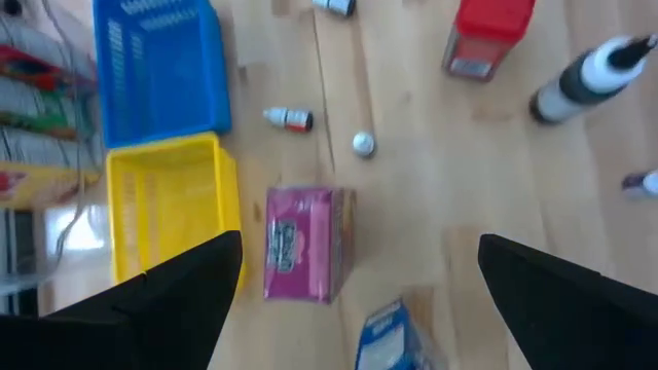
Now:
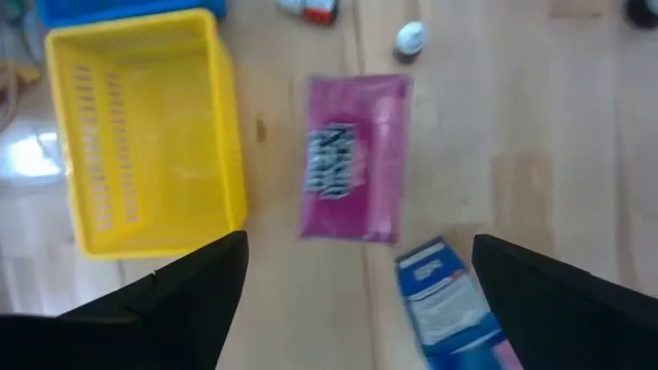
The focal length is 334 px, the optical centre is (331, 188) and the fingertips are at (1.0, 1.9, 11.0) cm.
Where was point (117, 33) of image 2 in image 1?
[154, 151]
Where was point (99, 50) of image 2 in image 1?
[141, 162]
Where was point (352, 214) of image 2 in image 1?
[297, 283]
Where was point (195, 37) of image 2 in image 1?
[208, 150]
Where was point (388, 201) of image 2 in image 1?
[320, 274]
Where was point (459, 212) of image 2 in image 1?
[417, 276]
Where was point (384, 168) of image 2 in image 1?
[315, 250]
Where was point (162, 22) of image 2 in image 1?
[183, 143]
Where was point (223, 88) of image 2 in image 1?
[225, 186]
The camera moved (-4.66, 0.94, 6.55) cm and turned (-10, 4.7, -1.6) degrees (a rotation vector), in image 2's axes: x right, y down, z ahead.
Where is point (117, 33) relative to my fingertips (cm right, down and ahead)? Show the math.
Same point in image 1: (154, 151)
Lens distortion: small
Without the rotation = (154, 151) rotated by (10, -4.7, 1.6) degrees = (112, 81)
Parallax in y = 81 − 33 = 48 px
Pixels from centre = 81 − 188 = -107 px
Depth = (focal length × move down − pixels from centre × move ahead) ÷ parallax = (334 × 0.94 − (-107) × 6.55) ÷ 48 = (313.96 − (-700.85)) ÷ 48 = 1014.81 ÷ 48 = 21.1 cm
Right of the camera ≈ -13.7 cm
Down from the camera ≈ -10.0 cm
From the fingertips = (right, down, depth) − fingertips = (-13.7, -10.0, 21.1) − (1.0, 1.9, 11.0) = (-14.7, -11.9, 10.1) cm
Between the fingers? no
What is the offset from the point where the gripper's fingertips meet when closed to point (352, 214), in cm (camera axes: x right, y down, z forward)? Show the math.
Same point in image 1: (297, 283)
Lens distortion: small
Without the rotation = (297, 283) rotated by (10, -4.7, 1.6) degrees = (269, 222)
Parallax in x = 269 − 352 = -83 px
Pixels from centre = 269 − 331 = -62 px
Depth = (focal length × move right − pixels from centre × move ahead) ÷ parallax = (334 × (-4.66) − (-62) × 6.55) ÷ (-83) = (-1556.44 − (-406.1)) ÷ (-83) = -1150.34 ÷ (-83) = 13.9 cm
Right of the camera = (x − centre x) × depth ÷ focal length = (352 − 331) × 13.9 ÷ 334 = 0.9 cm
Down from the camera = (y − centre y) × depth ÷ focal length = (214 − 188) × 13.9 ÷ 334 = 1.1 cm
From the fingertips = (right, down, depth) − fingertips = (0.9, 1.1, 13.9) − (1.0, 1.9, 11.0) = (-0.1, -0.8, 2.9) cm
Between the fingers? no
